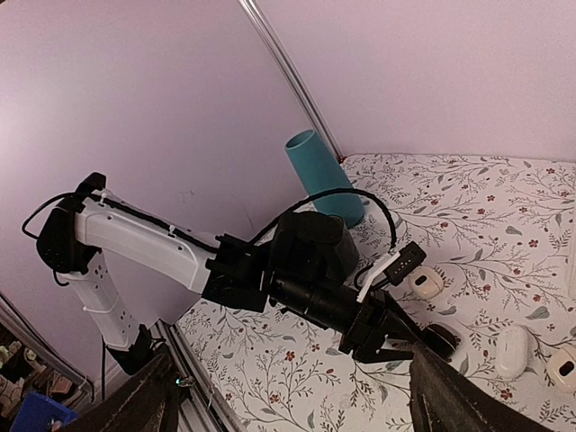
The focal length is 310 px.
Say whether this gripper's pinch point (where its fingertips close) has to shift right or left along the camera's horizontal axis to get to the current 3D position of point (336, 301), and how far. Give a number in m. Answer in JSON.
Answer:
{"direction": "right", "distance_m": 0.053}

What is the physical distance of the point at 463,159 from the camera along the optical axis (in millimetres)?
618

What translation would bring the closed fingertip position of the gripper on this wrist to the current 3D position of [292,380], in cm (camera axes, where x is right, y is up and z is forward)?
(0.4, -19.9, 32.7)

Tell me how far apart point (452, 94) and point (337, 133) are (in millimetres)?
424

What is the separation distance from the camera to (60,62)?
1.723 ft

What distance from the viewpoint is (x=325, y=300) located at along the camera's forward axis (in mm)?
343

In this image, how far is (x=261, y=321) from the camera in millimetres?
563

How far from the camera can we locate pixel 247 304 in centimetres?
35.0

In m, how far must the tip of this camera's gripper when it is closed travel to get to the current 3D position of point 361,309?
0.250

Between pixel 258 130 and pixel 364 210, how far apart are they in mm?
385

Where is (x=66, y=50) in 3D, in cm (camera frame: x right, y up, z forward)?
(-53.3, 39.0, 52.7)

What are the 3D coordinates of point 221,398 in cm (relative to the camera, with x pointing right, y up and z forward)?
(-11.4, -31.2, 44.9)

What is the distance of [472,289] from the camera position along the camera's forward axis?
0.380 metres

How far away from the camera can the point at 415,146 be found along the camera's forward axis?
2.398 feet

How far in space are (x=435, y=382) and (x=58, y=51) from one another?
2.815 feet

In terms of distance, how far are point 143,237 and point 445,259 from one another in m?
0.439

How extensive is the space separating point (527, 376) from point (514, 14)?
0.540 metres

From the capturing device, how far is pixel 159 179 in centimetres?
71.5

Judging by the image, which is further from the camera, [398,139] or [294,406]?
[398,139]

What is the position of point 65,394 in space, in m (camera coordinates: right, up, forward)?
(-0.676, -0.545, 0.642)

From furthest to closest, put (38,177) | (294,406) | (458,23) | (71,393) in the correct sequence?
1. (71,393)
2. (38,177)
3. (458,23)
4. (294,406)

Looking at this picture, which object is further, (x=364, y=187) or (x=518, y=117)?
(x=364, y=187)

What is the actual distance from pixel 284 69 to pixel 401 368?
0.821m

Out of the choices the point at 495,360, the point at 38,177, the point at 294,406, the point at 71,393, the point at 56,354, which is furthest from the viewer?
the point at 71,393

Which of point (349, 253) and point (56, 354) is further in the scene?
point (56, 354)

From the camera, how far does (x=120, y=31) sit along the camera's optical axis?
59.0cm

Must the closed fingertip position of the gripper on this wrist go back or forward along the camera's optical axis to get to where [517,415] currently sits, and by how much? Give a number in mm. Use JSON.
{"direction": "back", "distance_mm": 46}
